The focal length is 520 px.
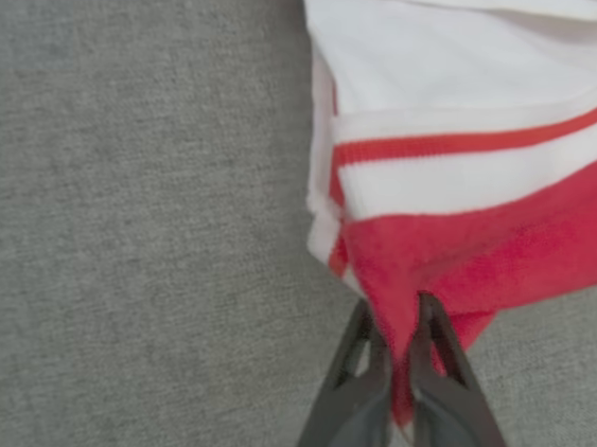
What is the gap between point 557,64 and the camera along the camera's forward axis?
0.143 metres

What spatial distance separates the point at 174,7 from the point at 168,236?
60 mm

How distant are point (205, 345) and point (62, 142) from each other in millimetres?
61

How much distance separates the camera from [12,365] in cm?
13.4

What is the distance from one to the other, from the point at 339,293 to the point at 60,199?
71mm

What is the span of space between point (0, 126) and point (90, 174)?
0.93 inches

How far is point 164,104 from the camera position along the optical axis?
0.473 ft

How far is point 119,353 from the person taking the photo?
0.135 meters

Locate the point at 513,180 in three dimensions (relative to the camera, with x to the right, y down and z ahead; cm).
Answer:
(5.7, -1.2, 13.3)

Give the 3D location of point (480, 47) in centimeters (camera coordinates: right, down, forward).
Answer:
(5.1, -5.0, 14.3)

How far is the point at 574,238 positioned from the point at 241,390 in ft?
0.335

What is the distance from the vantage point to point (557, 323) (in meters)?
0.138

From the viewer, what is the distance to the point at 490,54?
0.142 m

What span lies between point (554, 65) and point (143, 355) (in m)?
0.136

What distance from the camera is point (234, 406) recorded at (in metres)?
0.133

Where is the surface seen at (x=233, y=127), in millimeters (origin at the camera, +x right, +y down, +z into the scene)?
(-16, -24, 143)

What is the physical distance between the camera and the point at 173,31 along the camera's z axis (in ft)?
0.484

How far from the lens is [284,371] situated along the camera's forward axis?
13.4 cm
